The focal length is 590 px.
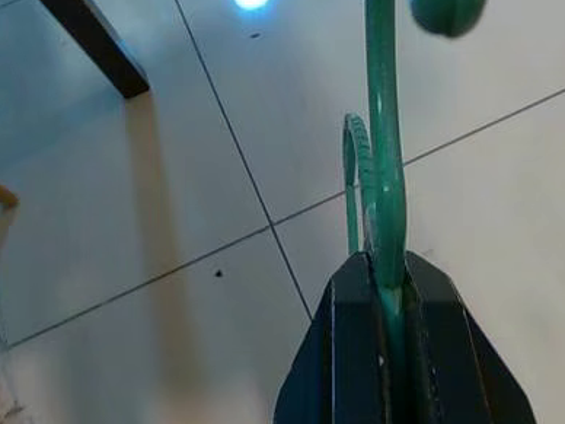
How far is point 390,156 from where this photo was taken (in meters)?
0.09

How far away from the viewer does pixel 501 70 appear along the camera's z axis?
79.7 centimetres

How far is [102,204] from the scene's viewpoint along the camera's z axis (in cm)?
84.8

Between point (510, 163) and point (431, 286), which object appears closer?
point (431, 286)

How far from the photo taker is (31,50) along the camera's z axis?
95.7cm

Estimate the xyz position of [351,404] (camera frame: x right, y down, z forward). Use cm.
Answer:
(0.8, 2.2, 6.9)

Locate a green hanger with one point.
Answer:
[382,168]

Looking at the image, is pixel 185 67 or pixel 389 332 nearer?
pixel 389 332

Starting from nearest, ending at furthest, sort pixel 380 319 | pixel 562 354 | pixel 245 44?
pixel 380 319 < pixel 562 354 < pixel 245 44

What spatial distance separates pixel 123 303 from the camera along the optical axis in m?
0.82

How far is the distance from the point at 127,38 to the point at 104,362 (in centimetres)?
49.3

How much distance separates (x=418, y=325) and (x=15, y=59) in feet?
3.33

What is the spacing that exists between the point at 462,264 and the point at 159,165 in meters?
0.44

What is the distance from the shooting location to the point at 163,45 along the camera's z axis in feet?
2.99

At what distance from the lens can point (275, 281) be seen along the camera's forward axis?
75.1 centimetres

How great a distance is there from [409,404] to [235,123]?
78.1 cm

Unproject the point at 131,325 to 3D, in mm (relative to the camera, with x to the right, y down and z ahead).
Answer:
(-198, 151, 806)

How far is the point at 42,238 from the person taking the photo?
0.85m
